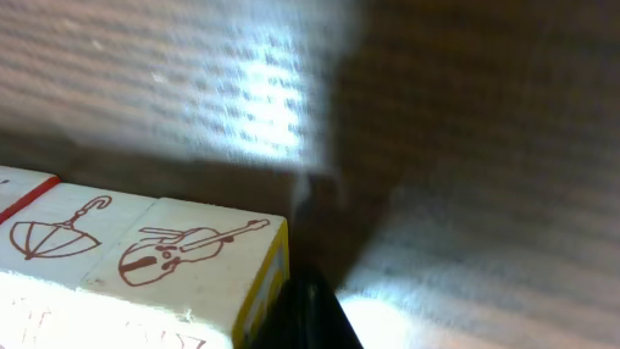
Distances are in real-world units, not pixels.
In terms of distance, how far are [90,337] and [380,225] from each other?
0.061 meters

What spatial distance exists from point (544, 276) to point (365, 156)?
42mm

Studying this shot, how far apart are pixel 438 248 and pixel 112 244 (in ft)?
0.218

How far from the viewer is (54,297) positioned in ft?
0.241

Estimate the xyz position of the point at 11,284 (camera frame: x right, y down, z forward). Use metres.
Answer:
(-0.058, 0.022, 0.075)

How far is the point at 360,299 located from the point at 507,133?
51mm

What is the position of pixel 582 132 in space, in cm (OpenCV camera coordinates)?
(4.2, -0.7, 6.2)

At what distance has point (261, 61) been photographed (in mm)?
69

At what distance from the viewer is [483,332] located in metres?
0.090

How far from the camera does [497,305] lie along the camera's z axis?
0.278ft

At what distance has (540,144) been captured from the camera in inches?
2.54

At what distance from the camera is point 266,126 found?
0.247 feet

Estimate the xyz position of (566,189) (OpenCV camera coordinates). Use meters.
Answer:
(0.043, 0.003, 0.067)

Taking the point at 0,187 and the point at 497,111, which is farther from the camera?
the point at 0,187

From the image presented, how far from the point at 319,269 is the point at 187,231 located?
3.1 centimetres

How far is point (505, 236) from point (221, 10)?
65 mm

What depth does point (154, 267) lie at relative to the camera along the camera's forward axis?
2.98 inches

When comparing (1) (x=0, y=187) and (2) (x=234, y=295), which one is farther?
(1) (x=0, y=187)

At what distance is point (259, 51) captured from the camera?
0.222ft

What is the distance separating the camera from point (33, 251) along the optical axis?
7.9 centimetres
